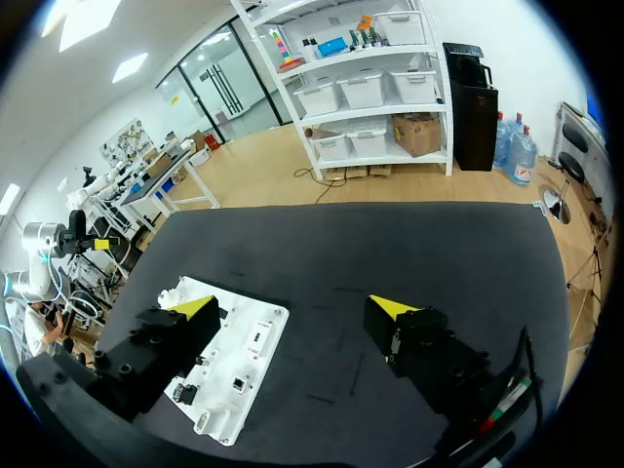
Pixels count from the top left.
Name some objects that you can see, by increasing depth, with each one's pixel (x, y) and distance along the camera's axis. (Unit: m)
- white plastic panel: [230, 375], 0.239 m
- white storage bin: [413, 87], 0.836 m
- white storage bin: [363, 89], 0.993 m
- white metal shelf: [392, 104], 1.001 m
- cardboard box: [418, 134], 1.083 m
- white storage bin: [320, 97], 1.171 m
- white storage bin: [367, 136], 1.280 m
- white metal shelf: [395, 154], 1.320 m
- cardboard box: [375, 170], 1.446 m
- white storage bin: [332, 147], 1.484 m
- cardboard box: [353, 172], 1.551 m
- cardboard box: [164, 162], 1.615 m
- cardboard box: [197, 136], 3.223 m

